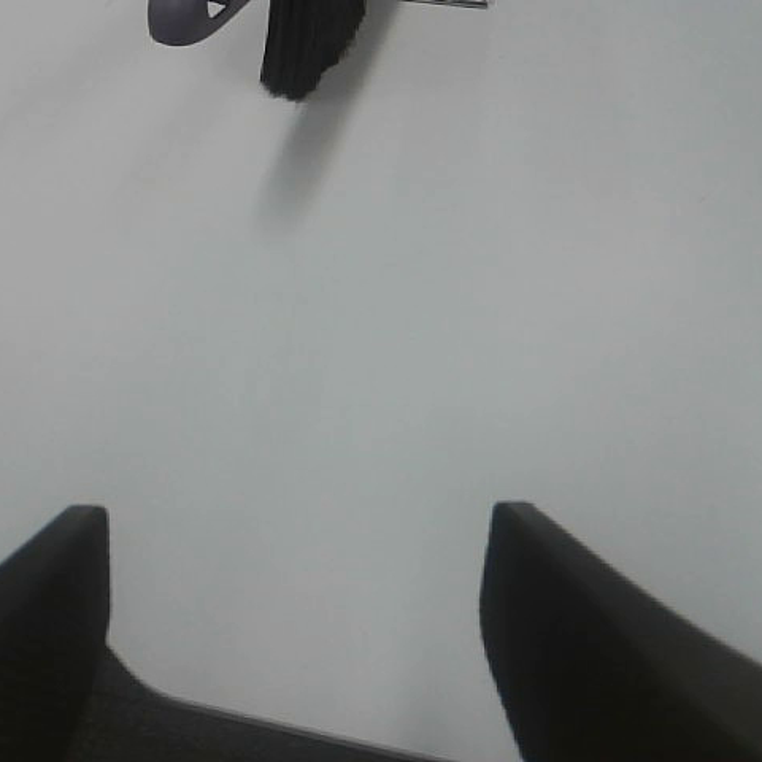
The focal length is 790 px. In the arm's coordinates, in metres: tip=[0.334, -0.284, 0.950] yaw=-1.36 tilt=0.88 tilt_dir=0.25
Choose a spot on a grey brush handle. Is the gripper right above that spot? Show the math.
Grey brush handle: at (184, 27)
Where the gripper would land: (307, 713)
Error right in the image ≈ -0.052 m
Error up in the image ≈ 0.278 m
Image right, in the arm's axes = (cos(yaw), sin(yaw)) = (cos(-1.36), sin(-1.36)) = (0.209, -0.978)
Image up, in the arm's axes = (-sin(yaw), cos(yaw)) = (0.978, 0.209)
Move = error right × image right + error up × image up = -0.052 × (0.209, -0.978) + 0.278 × (0.978, 0.209) = (0.261, 0.109) m
Goal = tip + move = (0.334, -0.284) + (0.261, 0.109) = (0.595, -0.175) m
Distance to move = √(0.261² + 0.109²) = 0.283 m
Lined up (within 0.02 m)? 0.283 ≥ 0.02, so no
